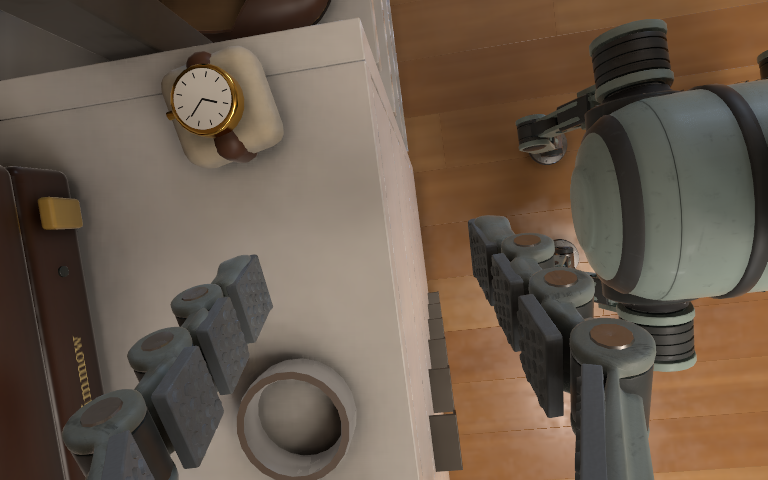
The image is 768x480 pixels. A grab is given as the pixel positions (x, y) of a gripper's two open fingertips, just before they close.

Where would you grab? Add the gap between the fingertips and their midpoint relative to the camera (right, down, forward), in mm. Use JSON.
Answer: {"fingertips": [[170, 137], [295, 88]], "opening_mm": 72, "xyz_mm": [-79, -66, 232]}

